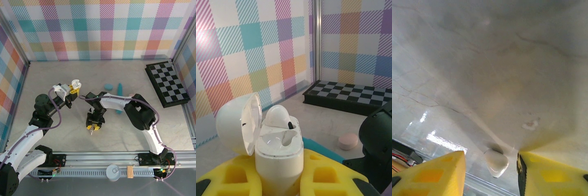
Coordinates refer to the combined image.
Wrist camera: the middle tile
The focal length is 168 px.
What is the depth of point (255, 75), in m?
0.677
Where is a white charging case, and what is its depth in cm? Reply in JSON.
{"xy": [278, 161], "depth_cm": 6.2}
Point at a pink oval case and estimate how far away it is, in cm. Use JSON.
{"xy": [347, 141], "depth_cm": 46.4}
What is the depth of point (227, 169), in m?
0.071
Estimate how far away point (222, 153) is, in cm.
50.4
